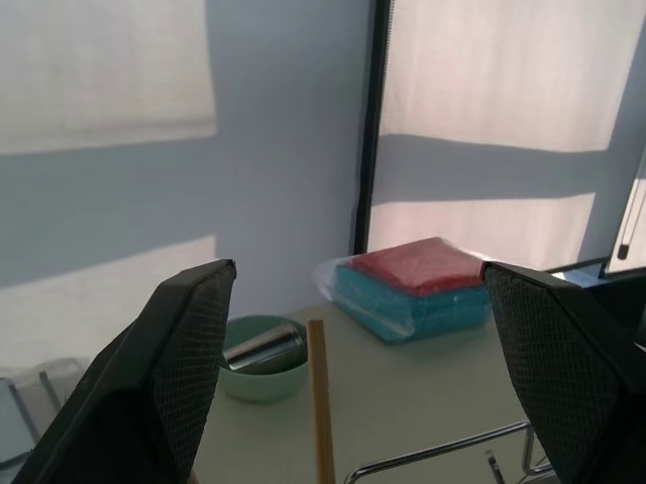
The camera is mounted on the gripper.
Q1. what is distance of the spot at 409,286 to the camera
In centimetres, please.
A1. 56.2 cm

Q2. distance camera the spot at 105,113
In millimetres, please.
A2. 577 mm

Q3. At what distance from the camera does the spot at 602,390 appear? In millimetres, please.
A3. 61 mm

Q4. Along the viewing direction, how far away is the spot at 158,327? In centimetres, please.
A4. 6.7 cm

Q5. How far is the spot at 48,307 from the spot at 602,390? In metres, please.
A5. 0.735 m

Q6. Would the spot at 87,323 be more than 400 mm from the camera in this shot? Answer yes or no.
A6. Yes

